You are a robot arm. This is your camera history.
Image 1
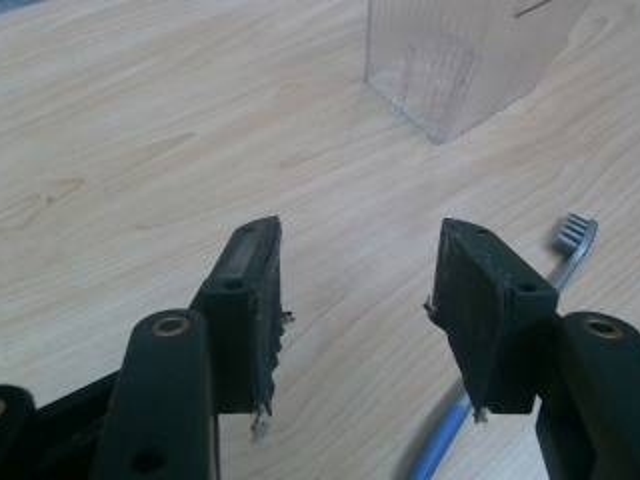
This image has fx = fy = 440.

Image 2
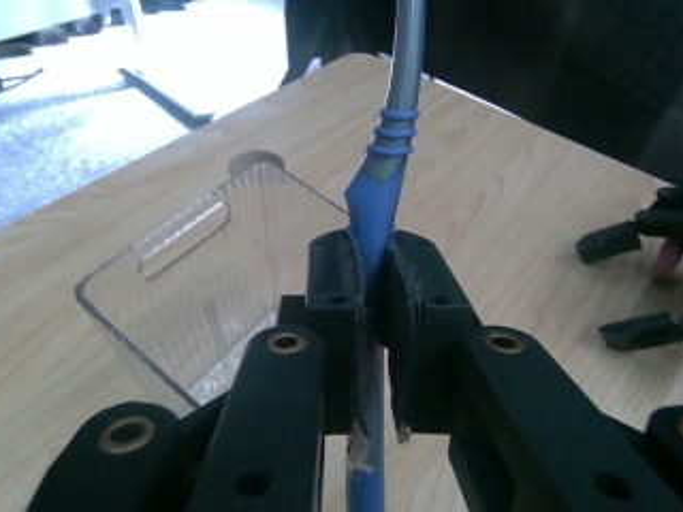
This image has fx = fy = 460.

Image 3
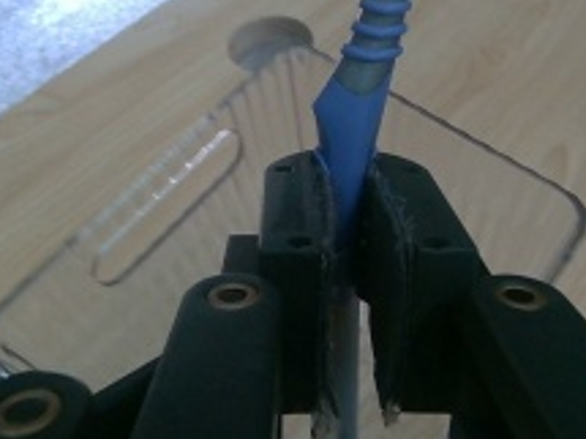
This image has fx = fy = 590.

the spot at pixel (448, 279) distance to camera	7.8 cm
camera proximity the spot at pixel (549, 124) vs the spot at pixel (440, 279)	the spot at pixel (440, 279)
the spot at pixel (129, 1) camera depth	141.7 cm
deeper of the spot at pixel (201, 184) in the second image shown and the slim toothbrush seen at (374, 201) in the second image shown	the spot at pixel (201, 184) in the second image shown
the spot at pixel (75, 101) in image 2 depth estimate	156.1 cm
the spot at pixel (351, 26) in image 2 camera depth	144.3 cm
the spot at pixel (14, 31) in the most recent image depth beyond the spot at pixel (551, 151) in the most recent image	110.6 cm
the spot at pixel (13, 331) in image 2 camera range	28.7 cm
